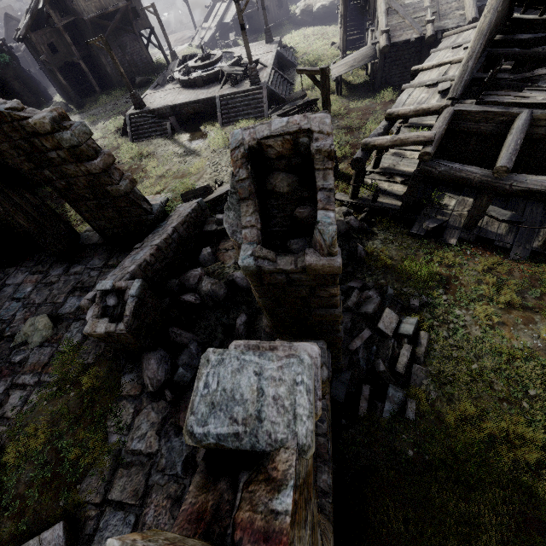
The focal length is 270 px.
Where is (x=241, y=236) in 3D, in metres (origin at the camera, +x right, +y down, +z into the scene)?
(-0.45, -0.52, 3.92)

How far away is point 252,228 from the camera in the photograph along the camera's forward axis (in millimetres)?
3850

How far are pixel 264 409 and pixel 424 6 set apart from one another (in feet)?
80.2

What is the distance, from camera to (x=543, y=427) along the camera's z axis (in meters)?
5.87

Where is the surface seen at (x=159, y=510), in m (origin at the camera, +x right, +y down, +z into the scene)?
(-2.44, 5.08, 5.84)

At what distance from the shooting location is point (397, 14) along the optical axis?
16953 millimetres

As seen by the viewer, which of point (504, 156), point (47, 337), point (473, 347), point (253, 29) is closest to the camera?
point (473, 347)

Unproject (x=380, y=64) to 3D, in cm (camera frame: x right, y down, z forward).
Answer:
(705, -1373, 1797)

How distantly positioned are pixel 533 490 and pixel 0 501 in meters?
11.5

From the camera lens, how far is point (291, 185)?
147 inches

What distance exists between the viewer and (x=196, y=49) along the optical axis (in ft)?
123

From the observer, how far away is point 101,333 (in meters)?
6.75

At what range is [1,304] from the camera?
35.7 feet

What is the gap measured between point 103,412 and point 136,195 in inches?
281

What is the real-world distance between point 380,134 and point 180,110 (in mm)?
17382

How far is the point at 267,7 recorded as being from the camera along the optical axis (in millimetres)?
33719

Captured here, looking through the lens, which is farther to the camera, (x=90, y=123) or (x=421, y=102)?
(x=90, y=123)

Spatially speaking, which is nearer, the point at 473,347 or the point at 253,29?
the point at 473,347

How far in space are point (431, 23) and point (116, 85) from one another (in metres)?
33.6

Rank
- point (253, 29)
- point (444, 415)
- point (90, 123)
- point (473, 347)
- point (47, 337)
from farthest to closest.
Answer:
point (253, 29) → point (90, 123) → point (47, 337) → point (473, 347) → point (444, 415)

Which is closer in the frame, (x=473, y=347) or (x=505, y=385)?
(x=505, y=385)

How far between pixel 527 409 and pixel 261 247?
706cm

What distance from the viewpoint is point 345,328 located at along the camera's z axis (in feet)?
25.7
